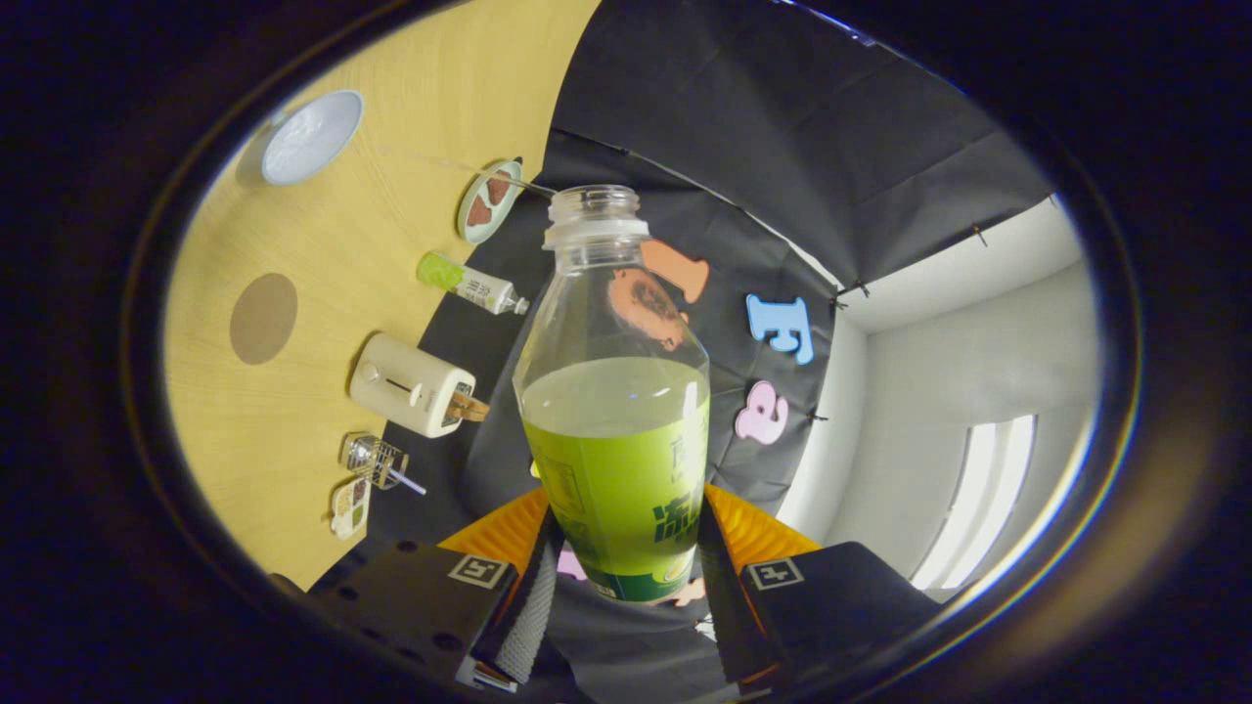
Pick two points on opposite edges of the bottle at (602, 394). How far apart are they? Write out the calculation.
Real span ≈ 5.8 cm
Edge pixels: (515, 394), (708, 394)
Span in the image = 708 - 515 = 193 px
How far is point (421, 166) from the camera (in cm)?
27.0
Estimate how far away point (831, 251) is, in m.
1.10
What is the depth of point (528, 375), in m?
0.09
